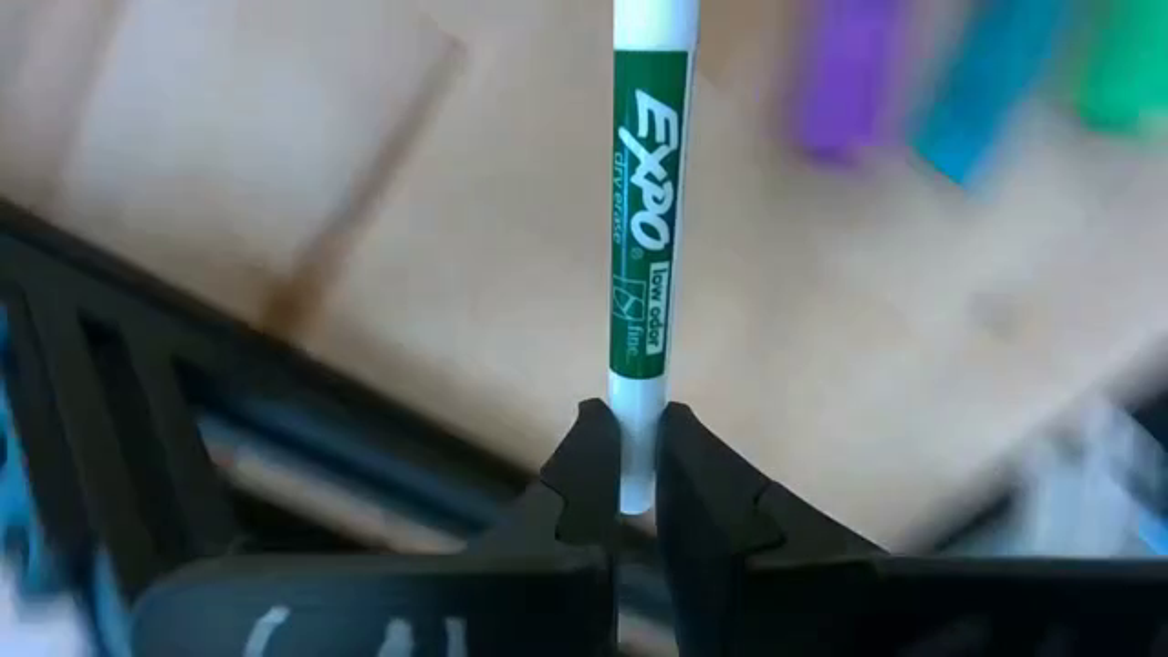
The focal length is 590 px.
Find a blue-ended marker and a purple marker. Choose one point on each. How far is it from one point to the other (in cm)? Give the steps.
Blue-ended marker: pixel (1011, 33), depth ≈ 10.8 cm
Purple marker: pixel (849, 46), depth ≈ 10.6 cm
Offset across the image ≈ 3.2 cm
Depth offset = 10.8 - 10.6 = 0.2 cm
Straight-line distance = √(offset across the image² + depth offset²) = √(3.2² + 0.2²) = 3.2 cm
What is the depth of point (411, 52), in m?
0.118
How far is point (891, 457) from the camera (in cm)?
18.2
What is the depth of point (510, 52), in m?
0.118
